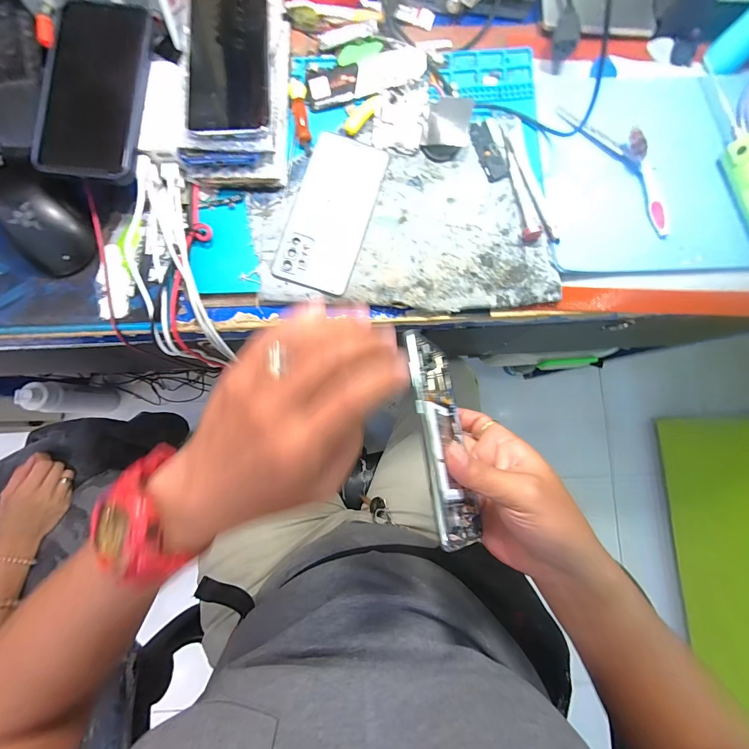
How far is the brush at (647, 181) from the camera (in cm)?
32.6
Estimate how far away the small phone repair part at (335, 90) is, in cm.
34.3
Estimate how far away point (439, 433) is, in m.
0.260
